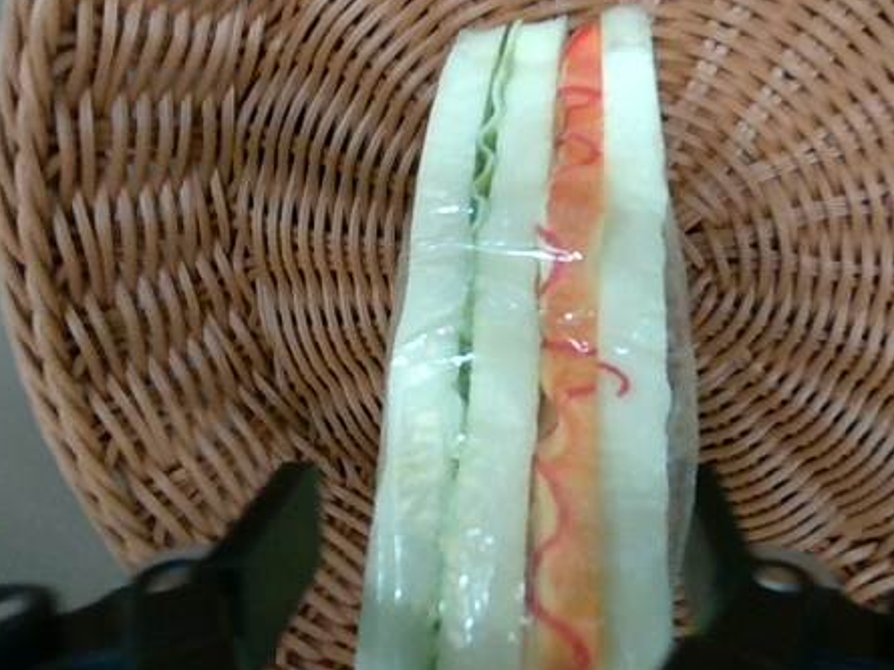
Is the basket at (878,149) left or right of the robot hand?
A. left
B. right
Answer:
B. right
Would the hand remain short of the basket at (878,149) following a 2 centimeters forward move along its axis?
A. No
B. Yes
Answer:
B. Yes
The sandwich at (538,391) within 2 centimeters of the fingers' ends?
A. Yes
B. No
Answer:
B. No
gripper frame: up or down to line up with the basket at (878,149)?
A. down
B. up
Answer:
B. up
